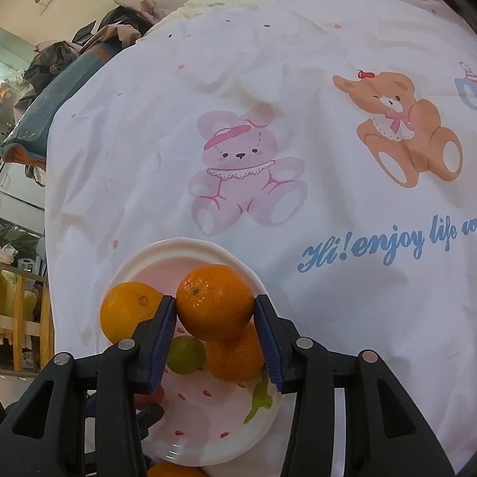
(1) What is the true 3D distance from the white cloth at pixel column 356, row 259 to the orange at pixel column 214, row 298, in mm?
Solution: 85 mm
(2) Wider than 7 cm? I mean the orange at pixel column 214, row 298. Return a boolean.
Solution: false
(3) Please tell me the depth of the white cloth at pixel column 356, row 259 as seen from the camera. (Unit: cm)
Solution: 11 cm
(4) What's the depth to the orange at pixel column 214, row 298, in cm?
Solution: 11 cm
